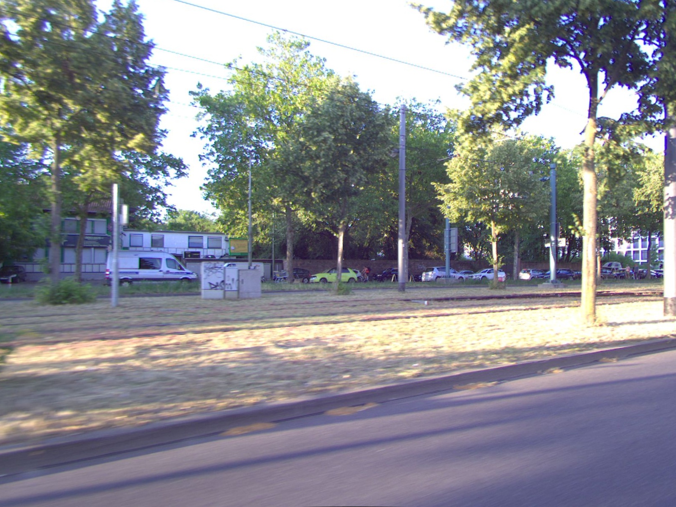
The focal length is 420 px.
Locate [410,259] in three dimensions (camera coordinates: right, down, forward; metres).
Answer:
(8.99, 0.67, 51.27)

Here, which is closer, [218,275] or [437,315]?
[437,315]

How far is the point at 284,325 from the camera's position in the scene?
839cm

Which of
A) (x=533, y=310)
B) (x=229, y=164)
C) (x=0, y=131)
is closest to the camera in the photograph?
(x=533, y=310)

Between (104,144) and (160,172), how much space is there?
1293 centimetres

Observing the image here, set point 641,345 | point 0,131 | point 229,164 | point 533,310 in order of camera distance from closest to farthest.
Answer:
point 641,345, point 533,310, point 0,131, point 229,164

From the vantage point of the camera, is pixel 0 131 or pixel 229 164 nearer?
pixel 0 131

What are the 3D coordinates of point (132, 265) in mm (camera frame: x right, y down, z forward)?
(-13714, 806, 28399)

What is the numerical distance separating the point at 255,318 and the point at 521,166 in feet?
57.7

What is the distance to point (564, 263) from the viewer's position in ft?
207

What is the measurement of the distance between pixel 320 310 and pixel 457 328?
12.9 ft

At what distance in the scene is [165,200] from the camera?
90.0 ft

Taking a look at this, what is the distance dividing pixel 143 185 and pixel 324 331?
73.7ft

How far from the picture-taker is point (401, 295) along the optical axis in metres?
16.3

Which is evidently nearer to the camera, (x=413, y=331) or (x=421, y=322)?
(x=413, y=331)

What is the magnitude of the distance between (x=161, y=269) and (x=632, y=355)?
28.2m

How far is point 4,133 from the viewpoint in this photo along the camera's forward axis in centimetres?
1356

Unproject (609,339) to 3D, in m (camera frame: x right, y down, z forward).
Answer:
(4.56, 1.39, 6.76)

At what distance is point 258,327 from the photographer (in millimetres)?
8353

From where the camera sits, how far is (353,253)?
55233 mm

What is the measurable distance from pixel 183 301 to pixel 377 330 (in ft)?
26.8

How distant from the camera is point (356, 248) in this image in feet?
182

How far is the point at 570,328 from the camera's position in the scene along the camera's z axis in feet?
25.9
